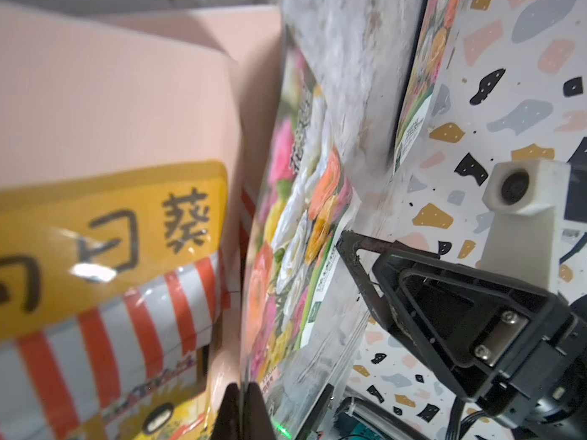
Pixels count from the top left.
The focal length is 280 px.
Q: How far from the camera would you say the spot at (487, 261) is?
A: approx. 20.3 centimeters
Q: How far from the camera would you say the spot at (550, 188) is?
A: approx. 19.0 centimeters
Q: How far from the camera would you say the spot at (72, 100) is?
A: approx. 3.9 centimeters
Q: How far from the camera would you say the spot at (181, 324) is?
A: approx. 7.0 centimeters
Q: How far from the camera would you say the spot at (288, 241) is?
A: approx. 11.7 centimeters
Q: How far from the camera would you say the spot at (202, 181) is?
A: approx. 6.1 centimeters
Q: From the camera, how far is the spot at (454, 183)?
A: approx. 48.1 centimeters
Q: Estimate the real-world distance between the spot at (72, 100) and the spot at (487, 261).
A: approx. 22.9 centimeters
